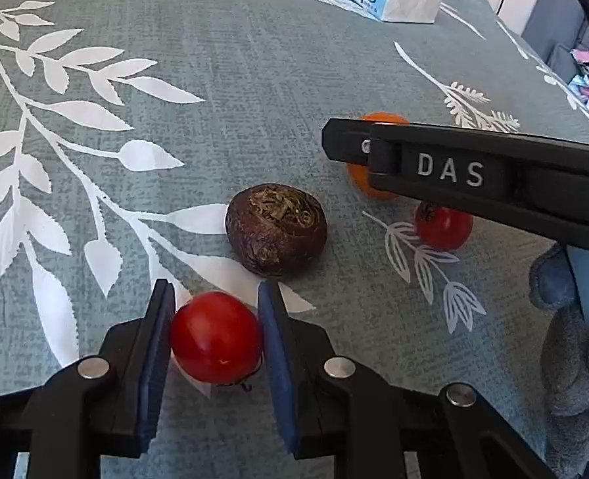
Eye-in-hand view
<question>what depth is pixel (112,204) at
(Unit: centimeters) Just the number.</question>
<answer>15.1</answer>
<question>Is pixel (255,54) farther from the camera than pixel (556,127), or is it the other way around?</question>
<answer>pixel (556,127)</answer>
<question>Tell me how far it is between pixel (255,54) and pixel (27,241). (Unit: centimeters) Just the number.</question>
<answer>18.1</answer>
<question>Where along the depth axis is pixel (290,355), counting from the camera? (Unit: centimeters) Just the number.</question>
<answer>8.6</answer>
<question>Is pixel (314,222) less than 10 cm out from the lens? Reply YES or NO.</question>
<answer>NO</answer>
